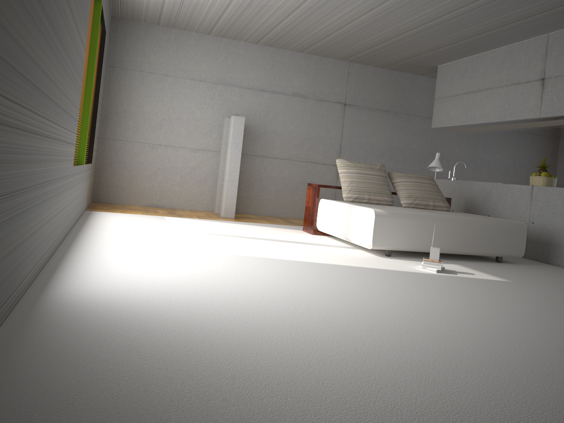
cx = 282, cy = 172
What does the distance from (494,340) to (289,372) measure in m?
1.38

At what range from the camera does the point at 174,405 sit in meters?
1.60

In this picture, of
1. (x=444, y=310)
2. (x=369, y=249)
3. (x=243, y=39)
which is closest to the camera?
(x=444, y=310)

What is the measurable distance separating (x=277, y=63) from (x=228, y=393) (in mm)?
7909

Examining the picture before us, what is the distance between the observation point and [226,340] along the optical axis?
7.41 ft

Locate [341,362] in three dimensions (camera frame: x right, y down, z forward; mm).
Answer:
(260, 832, 2136)

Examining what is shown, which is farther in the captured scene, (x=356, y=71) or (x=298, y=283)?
(x=356, y=71)

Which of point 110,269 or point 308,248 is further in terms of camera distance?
point 308,248

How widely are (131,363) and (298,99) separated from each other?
304 inches

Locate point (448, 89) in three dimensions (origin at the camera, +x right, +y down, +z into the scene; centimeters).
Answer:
(300, -150, 878)

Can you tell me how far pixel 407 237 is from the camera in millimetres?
5477

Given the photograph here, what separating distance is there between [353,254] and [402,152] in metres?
5.10

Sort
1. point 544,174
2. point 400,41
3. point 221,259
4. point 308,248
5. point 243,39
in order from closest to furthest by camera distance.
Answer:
point 221,259, point 308,248, point 544,174, point 400,41, point 243,39

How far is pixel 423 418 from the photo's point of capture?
1.69 m

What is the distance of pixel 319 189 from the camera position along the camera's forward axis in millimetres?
6855

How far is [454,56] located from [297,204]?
3.86 meters

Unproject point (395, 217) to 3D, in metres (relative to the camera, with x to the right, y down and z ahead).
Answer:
(1.27, 0.50, 5.43)

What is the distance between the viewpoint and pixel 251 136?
29.5 ft

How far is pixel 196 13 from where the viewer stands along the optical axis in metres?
7.55

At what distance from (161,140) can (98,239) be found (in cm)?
407

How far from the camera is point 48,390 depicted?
63.3 inches

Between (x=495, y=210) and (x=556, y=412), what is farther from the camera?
(x=495, y=210)

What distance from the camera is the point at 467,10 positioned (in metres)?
6.26
